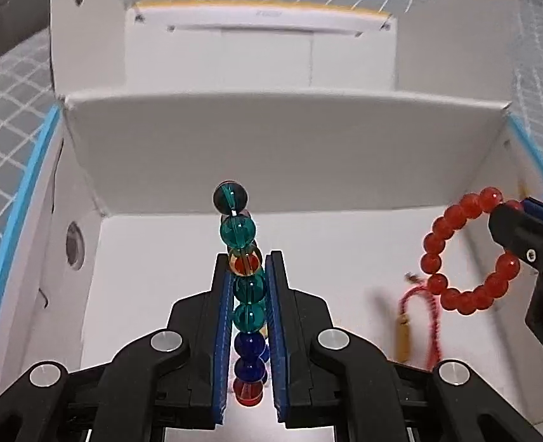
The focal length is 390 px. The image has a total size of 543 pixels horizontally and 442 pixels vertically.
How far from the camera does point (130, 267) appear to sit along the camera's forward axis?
28.3 centimetres

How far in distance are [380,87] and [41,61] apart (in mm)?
462

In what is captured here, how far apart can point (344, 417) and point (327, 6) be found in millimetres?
482

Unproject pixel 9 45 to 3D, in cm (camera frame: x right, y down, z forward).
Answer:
(-49.1, -31.6, 55.3)

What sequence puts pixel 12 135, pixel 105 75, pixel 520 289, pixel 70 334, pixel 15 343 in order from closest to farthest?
pixel 15 343, pixel 70 334, pixel 520 289, pixel 105 75, pixel 12 135

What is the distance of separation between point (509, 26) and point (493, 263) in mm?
197

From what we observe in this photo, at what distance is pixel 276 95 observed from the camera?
0.768 ft

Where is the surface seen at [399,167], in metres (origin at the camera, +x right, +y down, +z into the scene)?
(0.103, -0.040, 0.299)

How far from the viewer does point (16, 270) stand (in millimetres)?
158

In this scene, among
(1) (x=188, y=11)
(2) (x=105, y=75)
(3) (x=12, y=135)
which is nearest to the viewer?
(2) (x=105, y=75)

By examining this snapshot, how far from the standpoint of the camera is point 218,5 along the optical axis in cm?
41.0

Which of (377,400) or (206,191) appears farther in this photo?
(206,191)

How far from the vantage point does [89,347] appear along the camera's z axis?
0.798 ft

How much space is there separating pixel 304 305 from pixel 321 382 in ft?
0.079

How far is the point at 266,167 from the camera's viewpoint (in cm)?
28.4

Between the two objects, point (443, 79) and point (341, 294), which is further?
point (443, 79)

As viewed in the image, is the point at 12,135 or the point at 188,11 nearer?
the point at 12,135

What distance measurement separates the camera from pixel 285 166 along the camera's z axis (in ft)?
0.936

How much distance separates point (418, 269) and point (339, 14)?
324mm

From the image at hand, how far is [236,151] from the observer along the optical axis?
0.268 m

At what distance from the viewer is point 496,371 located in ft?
0.829

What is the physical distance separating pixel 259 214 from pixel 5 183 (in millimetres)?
247

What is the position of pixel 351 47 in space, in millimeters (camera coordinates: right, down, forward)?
(104, -214, 448)
